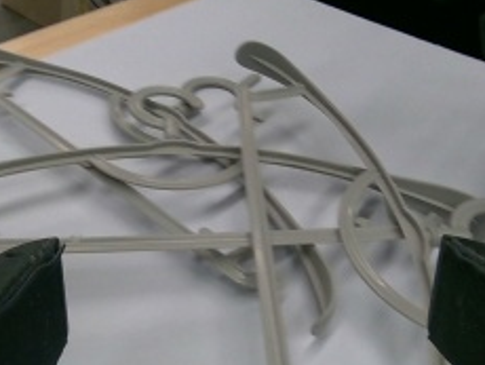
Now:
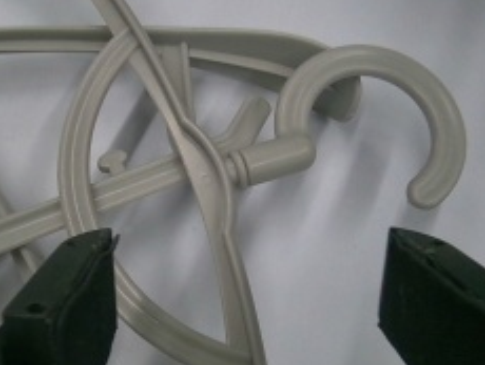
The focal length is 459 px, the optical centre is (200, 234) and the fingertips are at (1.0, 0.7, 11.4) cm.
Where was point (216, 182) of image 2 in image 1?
[419, 240]
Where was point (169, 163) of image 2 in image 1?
[391, 230]
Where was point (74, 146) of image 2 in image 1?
[345, 210]
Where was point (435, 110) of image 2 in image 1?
out of view
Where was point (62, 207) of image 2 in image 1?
[339, 233]
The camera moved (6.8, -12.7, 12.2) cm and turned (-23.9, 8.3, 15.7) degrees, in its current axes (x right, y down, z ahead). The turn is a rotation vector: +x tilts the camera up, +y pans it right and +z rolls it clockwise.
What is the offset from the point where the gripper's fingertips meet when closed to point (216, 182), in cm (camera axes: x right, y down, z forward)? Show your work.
In image 1: (419, 240)
Lens distortion: small
Without the rotation = (419, 240) rotated by (23.9, -8.3, -15.7) degrees = (327, -11)
Disparity in y = -11 - 182 = -193 px
Pixels from centre = -11 - 234 = -245 px
Depth = (focal length * move down - pixels from centre * move ahead) / disparity = (459 * (-12.7) - (-245) * 12.2) / (-193) = (-5829.3 - (-2989)) / (-193) = -2840.3 / (-193) = 14.7 cm
Right of the camera = (x - centre x) * depth / focal length = (216 - 200) * 14.7 / 459 = 0.5 cm
Down from the camera = (y - centre y) * depth / focal length = (182 - 234) * 14.7 / 459 = -1.7 cm
From the fingertips = (right, down, depth) - fingertips = (0.5, -1.7, 14.7) - (1.0, 0.7, 11.4) = (-0.5, -2.4, 3.3) cm
Would the fingertips close on that exact spot? no
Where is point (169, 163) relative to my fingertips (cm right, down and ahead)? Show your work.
In image 1: (391, 230)
Lens distortion: small
Without the rotation = (391, 230) rotated by (23.9, -8.3, -15.7) degrees = (298, -15)
Disparity in y = -15 - 163 = -178 px
Pixels from centre = -15 - 234 = -249 px
Depth = (focal length * move down - pixels from centre * move ahead) / disparity = (459 * (-12.7) - (-249) * 12.2) / (-178) = (-5829.3 - (-3037.8)) / (-178) = -2791.5 / (-178) = 15.7 cm
Right of the camera = (x - centre x) * depth / focal length = (169 - 200) * 15.7 / 459 = -1.1 cm
Down from the camera = (y - centre y) * depth / focal length = (163 - 234) * 15.7 / 459 = -2.4 cm
From the fingertips = (right, down, depth) - fingertips = (-1.1, -2.4, 15.7) - (1.0, 0.7, 11.4) = (-2.1, -3.1, 4.3) cm
Would the fingertips close on that exact spot? no
